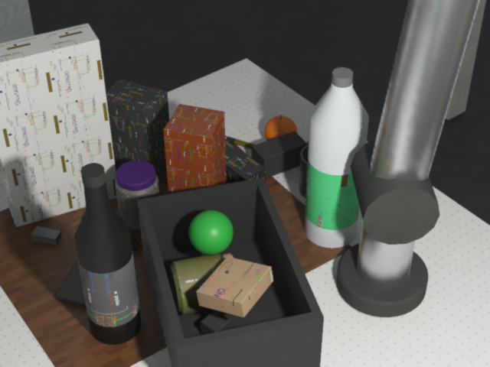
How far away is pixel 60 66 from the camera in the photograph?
1365 millimetres

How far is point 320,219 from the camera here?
4.728 feet

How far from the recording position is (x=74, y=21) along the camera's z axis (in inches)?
126.62

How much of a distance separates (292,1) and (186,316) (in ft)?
7.09

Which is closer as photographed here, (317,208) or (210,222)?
(210,222)

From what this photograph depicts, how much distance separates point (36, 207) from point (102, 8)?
6.262ft

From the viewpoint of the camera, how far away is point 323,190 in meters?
1.40

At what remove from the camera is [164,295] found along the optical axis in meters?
1.24

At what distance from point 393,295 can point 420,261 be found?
0.290ft

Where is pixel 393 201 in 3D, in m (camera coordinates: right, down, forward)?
(0.201, 0.024, 1.221)

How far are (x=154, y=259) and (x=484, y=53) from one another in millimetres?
2063

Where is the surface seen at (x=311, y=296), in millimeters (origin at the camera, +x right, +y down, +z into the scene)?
(90, 154, 1233)

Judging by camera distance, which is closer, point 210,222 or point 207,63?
point 210,222

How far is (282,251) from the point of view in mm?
1319

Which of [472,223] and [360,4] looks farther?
[360,4]

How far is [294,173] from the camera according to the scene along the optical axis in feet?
5.32

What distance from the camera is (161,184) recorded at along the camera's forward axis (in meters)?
1.60
